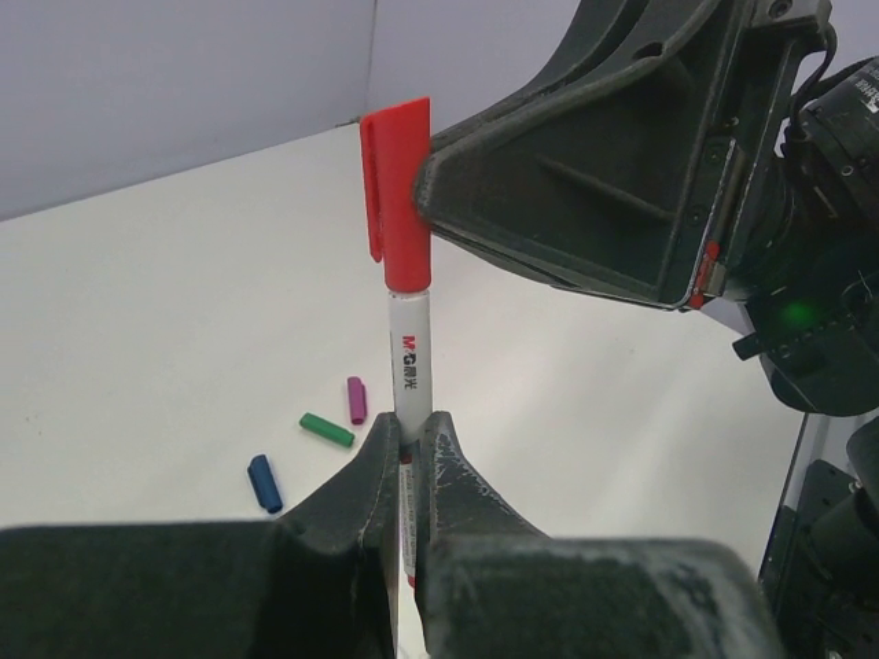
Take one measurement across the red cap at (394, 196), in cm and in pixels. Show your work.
True size ≈ 3.8 cm
Endpoints: (394, 106), (396, 291)
Size in pixels = √((396 - 394)² + (291 - 106)²) = 185 px
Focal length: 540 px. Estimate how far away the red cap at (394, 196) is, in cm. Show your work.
Distance = focal length × true size / size in pixels = 540 × 3.8 / 185 = 11.1 cm
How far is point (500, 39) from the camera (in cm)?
67.5
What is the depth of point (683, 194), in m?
0.15
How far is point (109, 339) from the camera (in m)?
0.43
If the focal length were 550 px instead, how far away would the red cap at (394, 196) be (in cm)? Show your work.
Distance = focal length × true size / size in pixels = 550 × 3.8 / 185 = 11.3 cm
